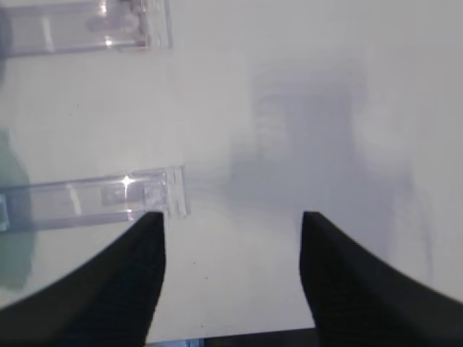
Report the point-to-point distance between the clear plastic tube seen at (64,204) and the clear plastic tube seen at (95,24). About 13.0 centimeters.
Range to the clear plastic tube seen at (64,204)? About 25.7 centimeters.
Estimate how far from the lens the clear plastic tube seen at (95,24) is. About 24.8 centimeters.
